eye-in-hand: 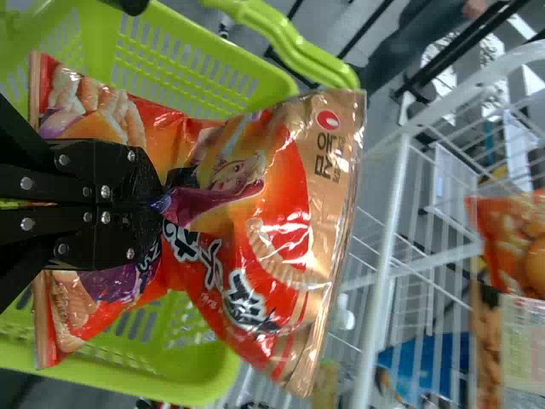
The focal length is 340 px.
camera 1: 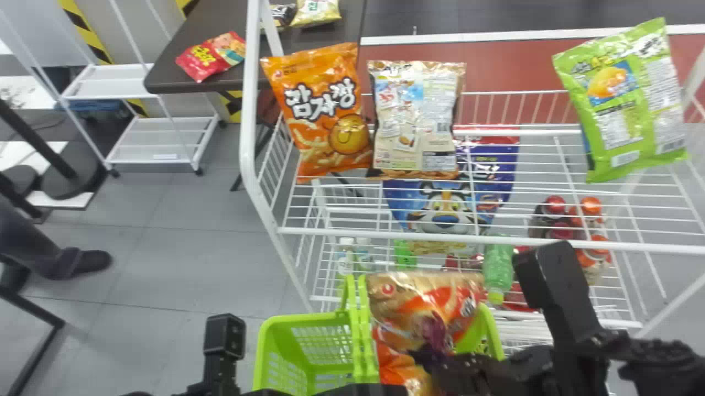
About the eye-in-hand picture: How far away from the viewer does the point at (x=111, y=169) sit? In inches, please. 5.1 in
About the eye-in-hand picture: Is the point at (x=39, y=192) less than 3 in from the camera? no
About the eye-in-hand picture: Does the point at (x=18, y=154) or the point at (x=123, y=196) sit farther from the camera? the point at (x=123, y=196)
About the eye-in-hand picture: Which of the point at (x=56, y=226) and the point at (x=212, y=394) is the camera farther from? the point at (x=212, y=394)
